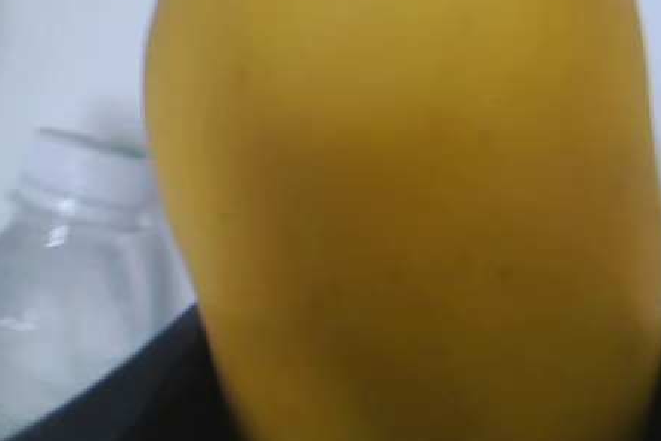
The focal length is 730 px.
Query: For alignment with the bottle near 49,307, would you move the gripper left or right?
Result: left
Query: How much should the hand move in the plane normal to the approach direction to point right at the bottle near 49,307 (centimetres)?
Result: left by 11.4cm, down by 5.0cm
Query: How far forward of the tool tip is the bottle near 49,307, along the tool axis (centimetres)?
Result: roughly 8.7cm
